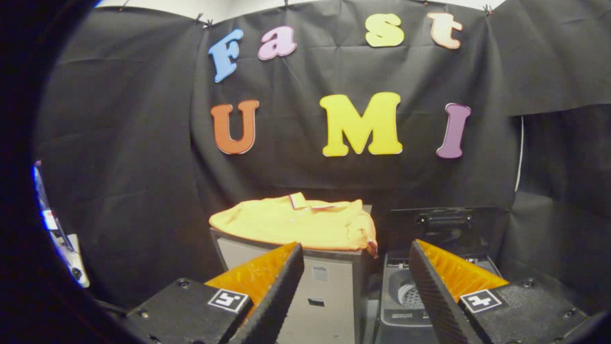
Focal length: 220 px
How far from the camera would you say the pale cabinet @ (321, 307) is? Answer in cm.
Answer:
45.2 cm
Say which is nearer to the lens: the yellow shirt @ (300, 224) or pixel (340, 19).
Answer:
The yellow shirt @ (300, 224)
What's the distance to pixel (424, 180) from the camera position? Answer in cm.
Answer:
85.5 cm
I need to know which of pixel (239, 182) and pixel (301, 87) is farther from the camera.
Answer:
Pixel (239, 182)
